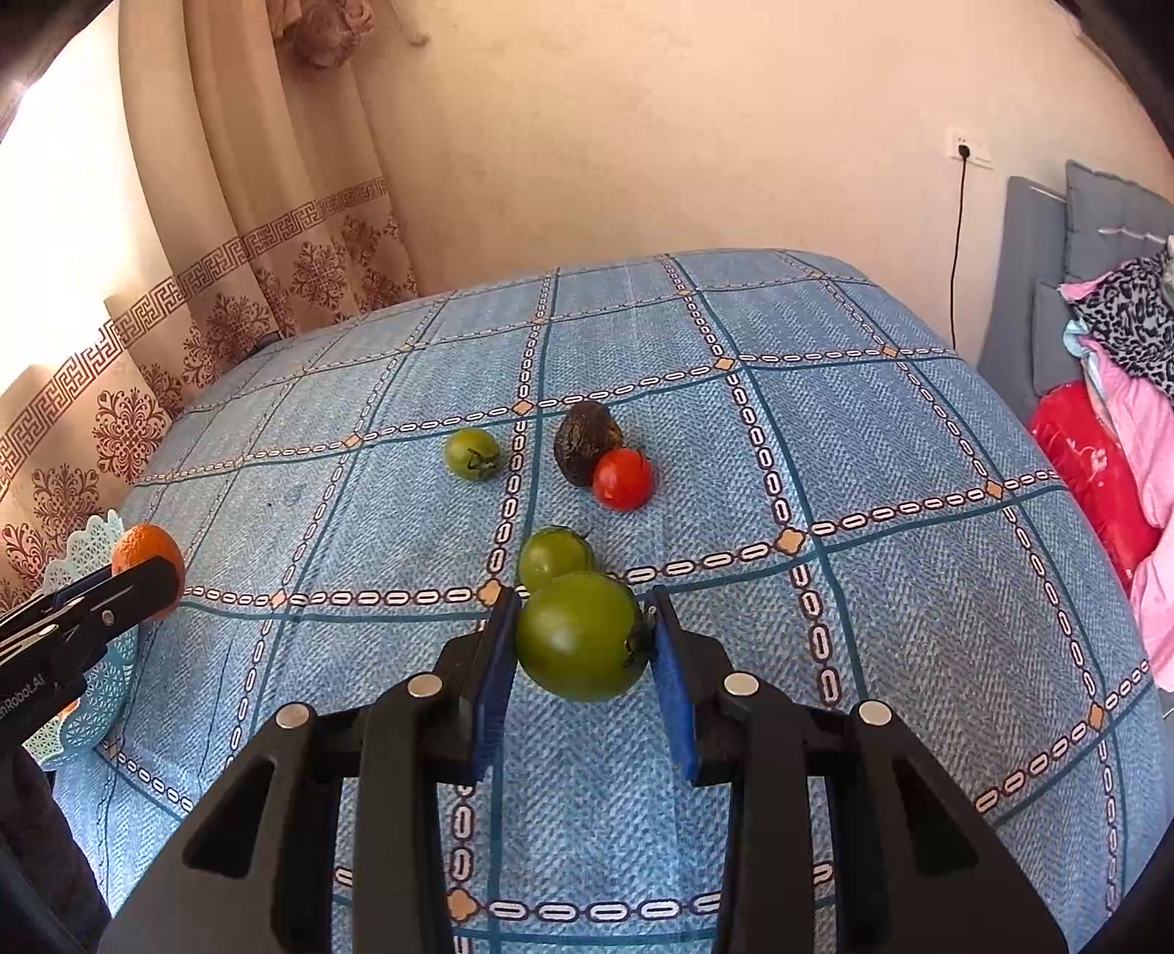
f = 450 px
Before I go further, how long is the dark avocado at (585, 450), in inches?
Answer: I'd put the dark avocado at (585, 450) at 1.4 in.
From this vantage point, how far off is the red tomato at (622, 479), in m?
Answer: The red tomato at (622, 479) sits about 0.195 m away.
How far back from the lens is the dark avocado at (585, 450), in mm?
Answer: I'd estimate 202 mm.
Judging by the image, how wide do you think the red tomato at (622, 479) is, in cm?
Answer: Roughly 2.8 cm.
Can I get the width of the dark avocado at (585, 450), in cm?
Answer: 2.4 cm
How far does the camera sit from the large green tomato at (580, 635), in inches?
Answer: Roughly 3.9 in from the viewpoint.
